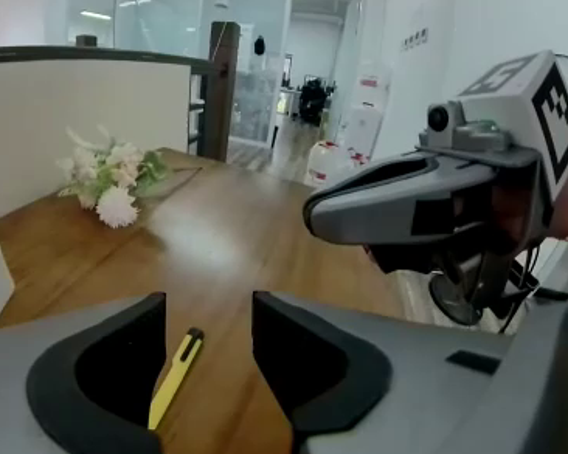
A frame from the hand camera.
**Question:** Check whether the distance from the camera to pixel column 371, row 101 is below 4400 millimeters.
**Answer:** yep

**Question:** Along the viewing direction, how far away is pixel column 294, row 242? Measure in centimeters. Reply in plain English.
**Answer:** Pixel column 294, row 242 is at a depth of 37.7 centimeters.

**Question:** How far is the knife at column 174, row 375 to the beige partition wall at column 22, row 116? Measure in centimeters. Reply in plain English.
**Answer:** The segment joining the knife at column 174, row 375 and the beige partition wall at column 22, row 116 has a length of 45.3 centimeters.

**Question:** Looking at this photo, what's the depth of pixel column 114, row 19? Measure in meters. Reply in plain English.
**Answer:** From the viewpoint of this photo, pixel column 114, row 19 is 1.857 meters away.

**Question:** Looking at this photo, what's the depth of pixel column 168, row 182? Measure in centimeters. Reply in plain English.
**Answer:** Relative to the camera, pixel column 168, row 182 sits at a depth of 43.6 centimeters.

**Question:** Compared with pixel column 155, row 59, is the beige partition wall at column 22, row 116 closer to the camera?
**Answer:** yep

